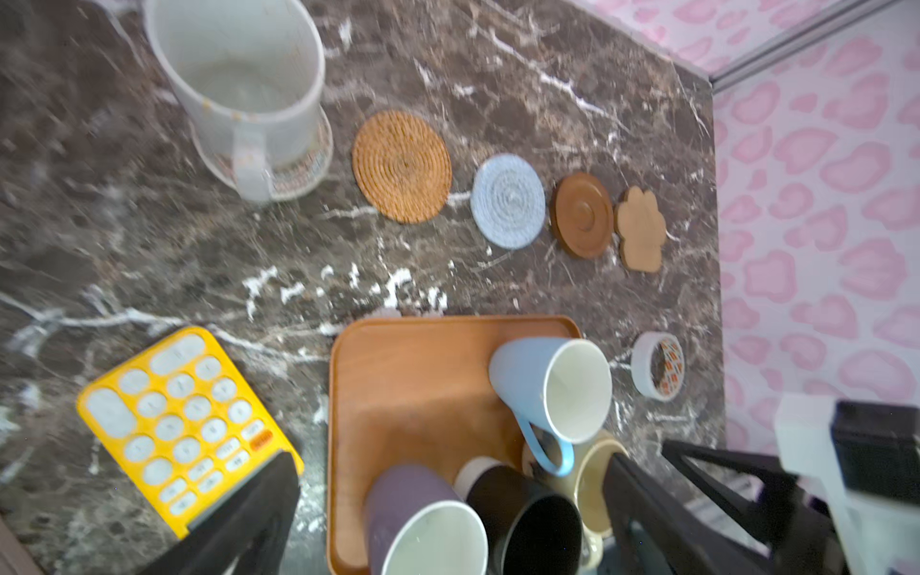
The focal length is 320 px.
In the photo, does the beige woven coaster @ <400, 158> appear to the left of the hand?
Yes.
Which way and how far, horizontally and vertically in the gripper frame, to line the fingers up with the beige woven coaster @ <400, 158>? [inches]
1.7 left, then 1.9 up
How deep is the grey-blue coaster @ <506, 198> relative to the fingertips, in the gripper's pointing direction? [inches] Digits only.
12.8
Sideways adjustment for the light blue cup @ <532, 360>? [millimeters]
79 right
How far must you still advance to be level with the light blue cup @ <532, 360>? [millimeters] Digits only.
170
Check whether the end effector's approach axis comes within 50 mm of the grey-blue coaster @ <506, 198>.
No.
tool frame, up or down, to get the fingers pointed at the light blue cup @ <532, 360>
down
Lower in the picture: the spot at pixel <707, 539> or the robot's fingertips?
The spot at pixel <707, 539>.
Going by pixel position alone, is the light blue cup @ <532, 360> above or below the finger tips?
Above.
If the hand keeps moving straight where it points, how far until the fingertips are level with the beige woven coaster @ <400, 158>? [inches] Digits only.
11.4
